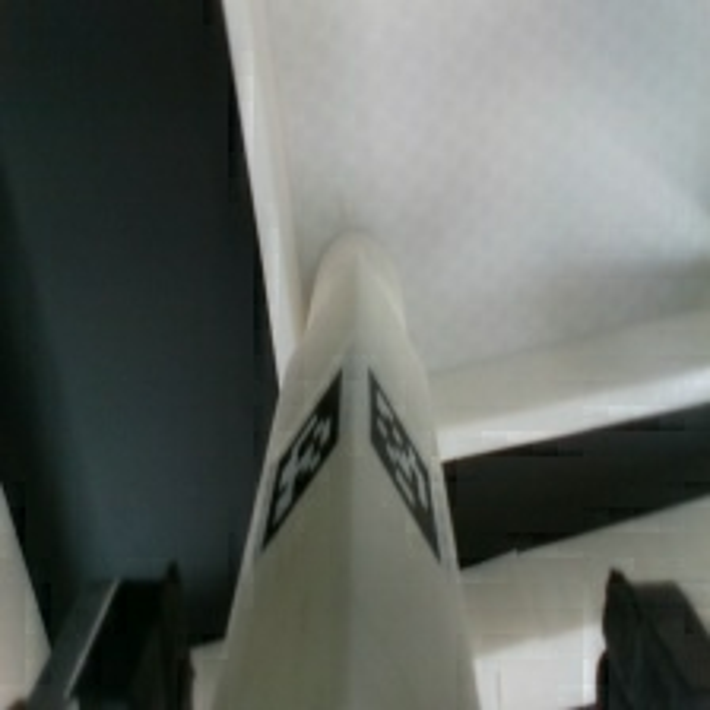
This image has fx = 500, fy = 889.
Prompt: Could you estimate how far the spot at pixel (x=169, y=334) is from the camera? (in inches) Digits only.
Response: 7.4

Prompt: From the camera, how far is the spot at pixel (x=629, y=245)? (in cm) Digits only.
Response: 18.0

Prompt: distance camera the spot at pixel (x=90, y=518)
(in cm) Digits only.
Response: 20.6

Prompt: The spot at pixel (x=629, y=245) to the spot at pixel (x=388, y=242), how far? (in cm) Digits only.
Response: 8.6

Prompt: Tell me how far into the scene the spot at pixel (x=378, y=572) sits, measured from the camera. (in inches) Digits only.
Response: 2.9

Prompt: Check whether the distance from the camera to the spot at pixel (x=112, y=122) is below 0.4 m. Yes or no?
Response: Yes

